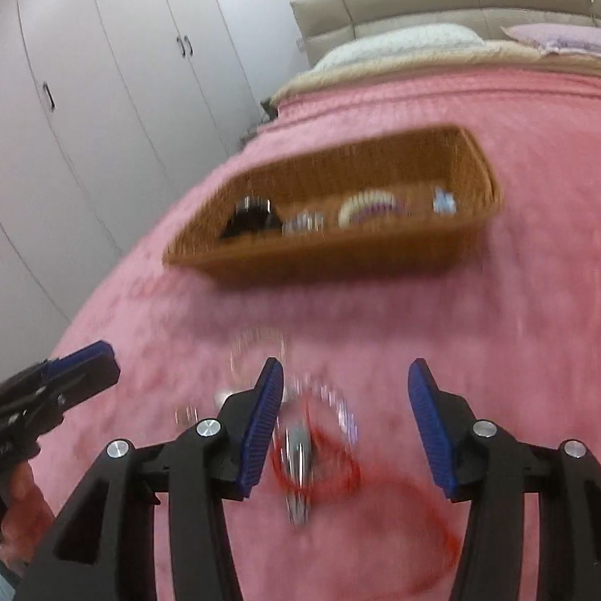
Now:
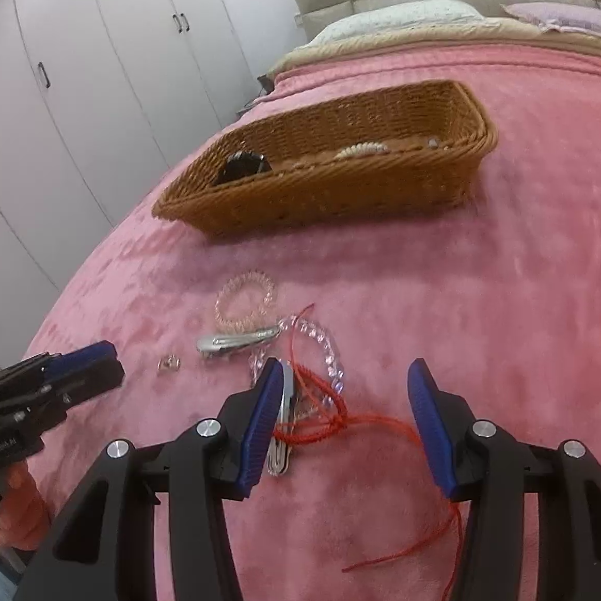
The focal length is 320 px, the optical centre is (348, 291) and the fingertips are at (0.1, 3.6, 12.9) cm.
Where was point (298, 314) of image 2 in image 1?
[311, 374]
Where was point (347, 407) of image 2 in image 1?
[360, 468]
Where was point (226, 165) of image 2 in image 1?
[235, 212]
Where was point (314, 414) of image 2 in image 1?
[330, 474]
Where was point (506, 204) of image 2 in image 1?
[510, 258]
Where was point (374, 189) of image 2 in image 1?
[382, 248]
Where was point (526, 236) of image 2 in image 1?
[529, 294]
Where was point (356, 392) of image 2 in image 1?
[368, 454]
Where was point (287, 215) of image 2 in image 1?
[297, 269]
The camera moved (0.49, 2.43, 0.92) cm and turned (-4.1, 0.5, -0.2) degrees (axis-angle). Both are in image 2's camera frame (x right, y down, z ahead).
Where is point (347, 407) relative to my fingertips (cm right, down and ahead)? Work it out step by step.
In image 1: (360, 468)
Lens distortion: too large to triangulate
Depth by eye ≈ 14.0 cm
Right of the camera ≈ 0.0 cm
Down from the camera ≈ 5.3 cm
Offset = (right, down, depth) - fingertips = (0.0, 5.3, 14.0) - (0.1, 3.6, 12.9) = (-0.1, 1.7, 1.1) cm
Would closing now pinch that exact spot? no
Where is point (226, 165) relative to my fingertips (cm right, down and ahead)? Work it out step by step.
In image 1: (235, 212)
Lens distortion: too large to triangulate
Depth by eye ≈ 27.5 cm
Right of the camera ≈ -11.7 cm
Down from the camera ≈ -12.1 cm
Offset = (right, down, depth) - fingertips = (-11.7, -12.1, 27.5) - (0.1, 3.6, 12.9) = (-11.8, -15.7, 14.6) cm
Would closing now pinch that exact spot? no
